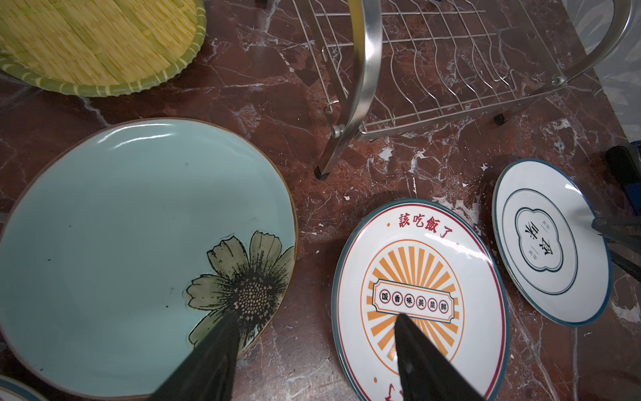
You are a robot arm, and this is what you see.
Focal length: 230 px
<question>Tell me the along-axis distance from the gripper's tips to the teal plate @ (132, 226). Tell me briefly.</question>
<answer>Looks like 9.5 cm.</answer>
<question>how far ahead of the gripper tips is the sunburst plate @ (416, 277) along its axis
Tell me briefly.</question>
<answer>Something like 11.9 cm.</answer>
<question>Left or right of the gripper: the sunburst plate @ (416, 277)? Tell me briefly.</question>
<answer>Confirmed: right.</answer>
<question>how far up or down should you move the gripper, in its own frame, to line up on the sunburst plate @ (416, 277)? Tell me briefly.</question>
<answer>It's 9.2 cm down.</answer>
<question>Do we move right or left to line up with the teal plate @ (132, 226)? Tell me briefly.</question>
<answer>Left!</answer>
